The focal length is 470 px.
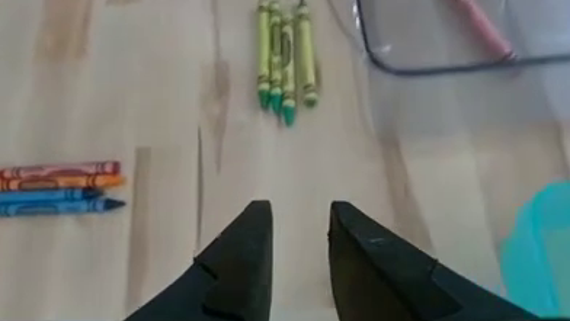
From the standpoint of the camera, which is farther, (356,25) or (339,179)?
(356,25)

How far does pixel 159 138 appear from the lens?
0.32 m

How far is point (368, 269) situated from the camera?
0.265ft

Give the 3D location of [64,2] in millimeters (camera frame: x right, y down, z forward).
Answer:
(-180, -129, 374)

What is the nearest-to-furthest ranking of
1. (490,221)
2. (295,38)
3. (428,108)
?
(490,221), (428,108), (295,38)

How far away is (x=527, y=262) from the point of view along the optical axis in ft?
0.79

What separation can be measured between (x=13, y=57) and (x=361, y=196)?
11.22 inches

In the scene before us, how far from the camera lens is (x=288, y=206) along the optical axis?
29.7cm

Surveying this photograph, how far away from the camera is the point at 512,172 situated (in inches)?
11.66

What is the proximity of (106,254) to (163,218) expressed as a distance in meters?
0.04

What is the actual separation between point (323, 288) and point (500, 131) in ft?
0.49

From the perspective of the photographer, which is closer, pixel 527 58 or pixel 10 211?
pixel 10 211

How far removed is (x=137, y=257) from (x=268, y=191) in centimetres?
9.1

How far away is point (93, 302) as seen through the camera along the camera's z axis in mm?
282

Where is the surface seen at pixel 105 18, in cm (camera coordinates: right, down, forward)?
(-14.2, -11.3, 36.6)

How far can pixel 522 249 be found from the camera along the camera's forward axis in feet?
0.80

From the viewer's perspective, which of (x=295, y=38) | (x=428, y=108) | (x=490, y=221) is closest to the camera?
(x=490, y=221)

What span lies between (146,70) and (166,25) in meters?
0.04

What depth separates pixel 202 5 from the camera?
0.36 meters

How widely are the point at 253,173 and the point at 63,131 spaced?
0.465 feet

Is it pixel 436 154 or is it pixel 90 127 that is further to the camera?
pixel 90 127

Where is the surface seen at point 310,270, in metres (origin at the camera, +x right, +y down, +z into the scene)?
(0.015, 0.065, 0.282)

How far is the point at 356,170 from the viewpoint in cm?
30.3
